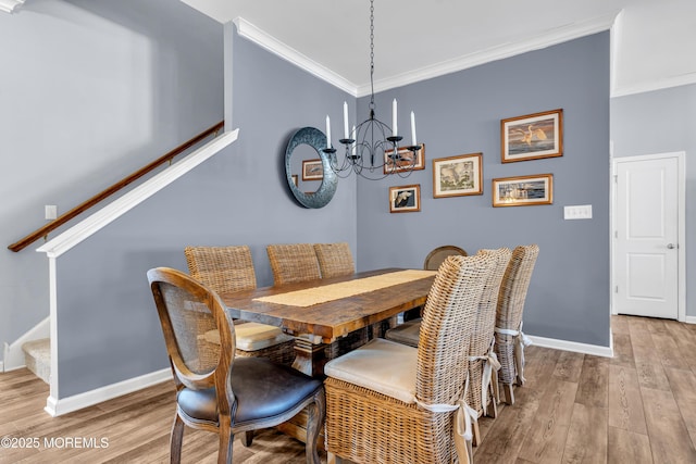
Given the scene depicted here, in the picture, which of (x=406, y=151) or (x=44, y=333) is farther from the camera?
(x=406, y=151)

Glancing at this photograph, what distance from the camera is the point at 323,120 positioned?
153 inches

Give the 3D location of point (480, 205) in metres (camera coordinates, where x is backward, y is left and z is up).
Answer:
(-3.49, -1.32, 0.26)

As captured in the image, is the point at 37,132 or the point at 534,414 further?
the point at 37,132

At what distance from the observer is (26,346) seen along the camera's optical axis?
2.65 meters

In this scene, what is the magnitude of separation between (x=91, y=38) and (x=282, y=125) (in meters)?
1.76

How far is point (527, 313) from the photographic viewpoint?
325cm

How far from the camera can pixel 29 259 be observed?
9.06 feet

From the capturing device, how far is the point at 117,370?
7.32 feet

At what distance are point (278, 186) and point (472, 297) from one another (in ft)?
8.12

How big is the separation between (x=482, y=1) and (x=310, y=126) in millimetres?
1861

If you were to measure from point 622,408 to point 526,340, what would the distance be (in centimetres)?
58

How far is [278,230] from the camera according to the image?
3.34 metres

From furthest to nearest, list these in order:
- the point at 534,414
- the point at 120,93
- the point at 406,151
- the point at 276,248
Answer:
the point at 406,151 > the point at 120,93 > the point at 276,248 > the point at 534,414

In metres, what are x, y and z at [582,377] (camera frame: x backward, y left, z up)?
(-2.46, -1.65, -1.03)

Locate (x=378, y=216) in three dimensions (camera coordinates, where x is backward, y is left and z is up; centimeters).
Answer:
(-419, -37, 18)

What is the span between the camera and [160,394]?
225 cm

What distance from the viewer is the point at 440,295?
113 cm

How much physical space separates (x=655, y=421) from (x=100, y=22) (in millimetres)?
4946

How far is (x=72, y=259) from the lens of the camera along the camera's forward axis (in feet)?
6.66

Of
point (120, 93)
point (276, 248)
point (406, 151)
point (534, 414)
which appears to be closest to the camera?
point (534, 414)

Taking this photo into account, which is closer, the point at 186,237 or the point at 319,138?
the point at 186,237

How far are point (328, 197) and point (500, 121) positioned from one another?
1.88 metres
